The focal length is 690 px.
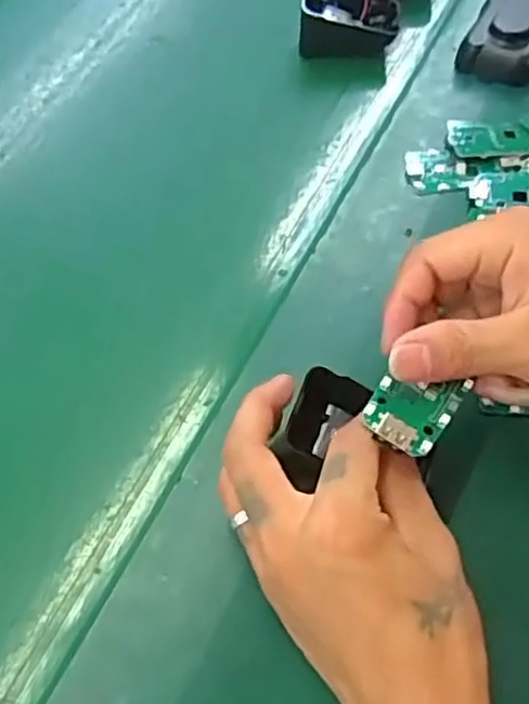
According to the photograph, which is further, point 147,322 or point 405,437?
point 147,322

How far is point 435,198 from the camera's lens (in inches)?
16.62

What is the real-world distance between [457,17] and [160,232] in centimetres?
26.1

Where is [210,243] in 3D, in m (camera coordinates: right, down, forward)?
(-0.043, -0.084, 0.533)

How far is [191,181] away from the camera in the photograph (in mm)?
518

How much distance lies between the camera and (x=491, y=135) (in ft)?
1.446

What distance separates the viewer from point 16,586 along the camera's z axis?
0.483 meters

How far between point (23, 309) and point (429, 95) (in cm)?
33.4

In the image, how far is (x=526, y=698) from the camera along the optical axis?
314 mm

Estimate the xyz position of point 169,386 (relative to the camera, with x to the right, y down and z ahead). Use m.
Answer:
(-0.078, 0.027, 0.550)

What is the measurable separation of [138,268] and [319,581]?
345 millimetres

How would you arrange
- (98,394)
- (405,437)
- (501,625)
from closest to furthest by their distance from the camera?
(405,437) → (501,625) → (98,394)

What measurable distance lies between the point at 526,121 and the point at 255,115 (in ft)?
0.582

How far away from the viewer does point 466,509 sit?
1.183ft

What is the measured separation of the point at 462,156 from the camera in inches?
17.03

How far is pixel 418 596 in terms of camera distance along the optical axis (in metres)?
0.250

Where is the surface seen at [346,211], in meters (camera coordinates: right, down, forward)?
(0.046, -0.082, 0.414)

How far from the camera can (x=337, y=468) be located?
0.263 m

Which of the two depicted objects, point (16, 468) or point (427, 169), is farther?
point (16, 468)

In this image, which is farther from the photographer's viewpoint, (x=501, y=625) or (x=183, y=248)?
(x=183, y=248)

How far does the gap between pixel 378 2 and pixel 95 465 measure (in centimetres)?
39.6

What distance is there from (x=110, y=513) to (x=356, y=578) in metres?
0.141

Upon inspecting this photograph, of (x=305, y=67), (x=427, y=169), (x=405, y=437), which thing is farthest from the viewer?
(x=305, y=67)
